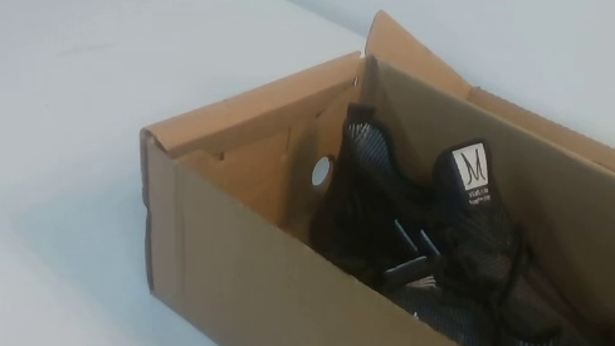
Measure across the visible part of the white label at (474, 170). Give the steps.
Actual size ≈ 2.8 cm
Endpoints: (467, 146), (480, 187)
Size in the image = sqrt((480 - 467)^2 + (187 - 146)^2) = 43 px
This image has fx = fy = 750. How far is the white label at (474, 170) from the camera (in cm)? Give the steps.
Distance from the camera = focal length * actual size / size in the image = 750 * 2.8 / 43 = 48.8 cm
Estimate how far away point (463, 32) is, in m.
0.853
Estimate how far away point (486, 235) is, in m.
0.493
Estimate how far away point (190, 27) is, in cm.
85.8
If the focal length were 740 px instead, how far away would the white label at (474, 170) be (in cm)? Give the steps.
Distance from the camera = focal length * actual size / size in the image = 740 * 2.8 / 43 = 48.2 cm
